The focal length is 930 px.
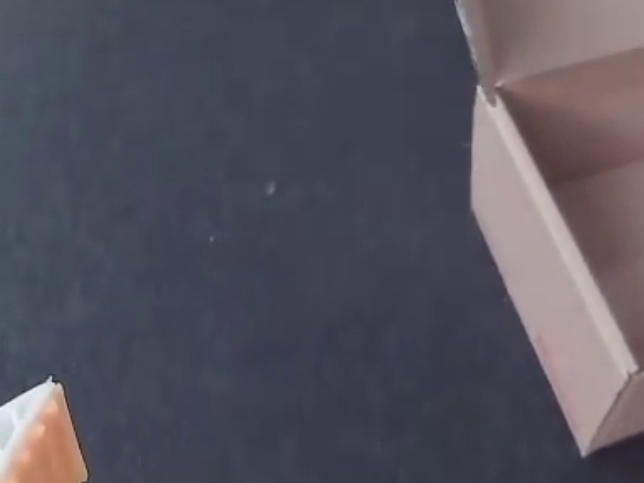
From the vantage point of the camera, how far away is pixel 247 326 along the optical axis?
15.71 inches

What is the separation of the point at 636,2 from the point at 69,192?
0.916 feet

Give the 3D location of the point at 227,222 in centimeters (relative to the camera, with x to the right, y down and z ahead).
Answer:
(-4.4, -0.9, 42.6)

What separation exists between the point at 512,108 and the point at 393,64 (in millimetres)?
125

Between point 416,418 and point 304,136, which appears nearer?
point 416,418

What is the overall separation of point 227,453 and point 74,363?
0.275 feet

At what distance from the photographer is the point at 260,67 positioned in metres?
0.471

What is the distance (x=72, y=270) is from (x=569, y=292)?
0.761ft

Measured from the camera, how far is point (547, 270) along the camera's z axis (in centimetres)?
32.9

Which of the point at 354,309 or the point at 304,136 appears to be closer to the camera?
the point at 354,309

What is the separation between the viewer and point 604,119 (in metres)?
0.378

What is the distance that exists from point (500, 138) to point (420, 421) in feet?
0.395

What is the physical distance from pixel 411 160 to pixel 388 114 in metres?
0.029

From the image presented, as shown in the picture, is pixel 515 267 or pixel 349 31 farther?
pixel 349 31

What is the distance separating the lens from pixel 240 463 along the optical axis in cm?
36.9

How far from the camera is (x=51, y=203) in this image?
0.442m

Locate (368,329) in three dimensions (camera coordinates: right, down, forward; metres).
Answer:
(0.019, 0.037, 0.393)

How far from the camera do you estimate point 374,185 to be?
1.405 feet

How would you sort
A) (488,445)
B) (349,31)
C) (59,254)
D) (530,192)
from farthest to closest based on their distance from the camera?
(349,31)
(59,254)
(488,445)
(530,192)

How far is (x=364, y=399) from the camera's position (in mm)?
378

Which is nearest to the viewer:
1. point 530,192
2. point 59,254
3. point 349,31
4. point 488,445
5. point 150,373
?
point 530,192

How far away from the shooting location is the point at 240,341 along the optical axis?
0.396 meters

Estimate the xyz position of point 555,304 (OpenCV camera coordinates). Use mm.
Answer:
(86, 23, 332)
